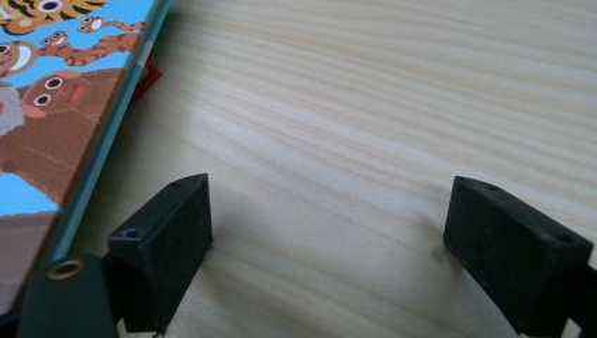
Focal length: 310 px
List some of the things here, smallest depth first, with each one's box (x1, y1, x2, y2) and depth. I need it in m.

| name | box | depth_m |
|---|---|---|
| children's picture book | [0, 0, 169, 315] | 0.098 |
| red object | [131, 58, 162, 101] | 0.135 |

